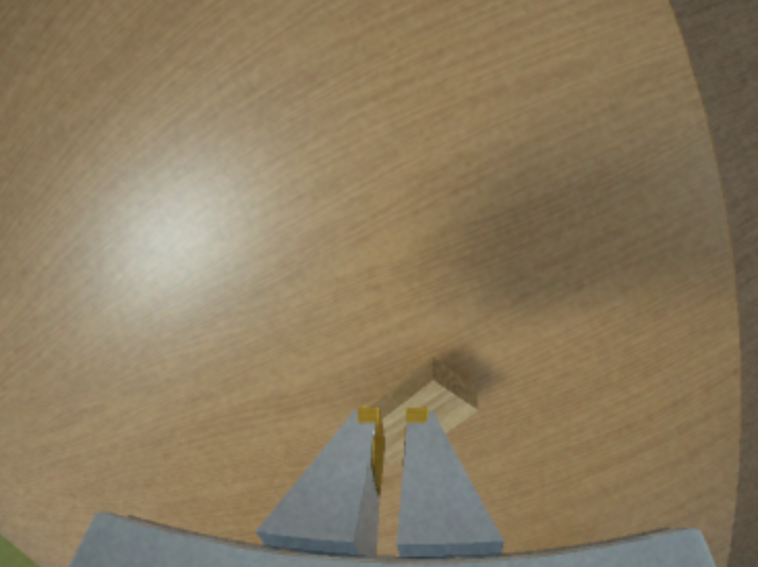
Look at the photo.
**How far to the left or right of where the gripper is pointing is the block? Give it in centimetres.**
0.8 cm to the right.

**How far to the left or right of where the gripper is pointing is the spot at (727,497)? Give it in centimetres.**
23.0 cm to the right.

**How far to the left or right of where the gripper is pointing is the spot at (1,187)? Give it in centimetres.**
19.5 cm to the left.

**What is the projected distance from the fingertips to the block along the approach direction? Give it in centimetres.**
3.3 cm.

**How far must the jaws travel forward to reach the level of the spot at (1,187)? Give it in centimetres.**
4.5 cm.

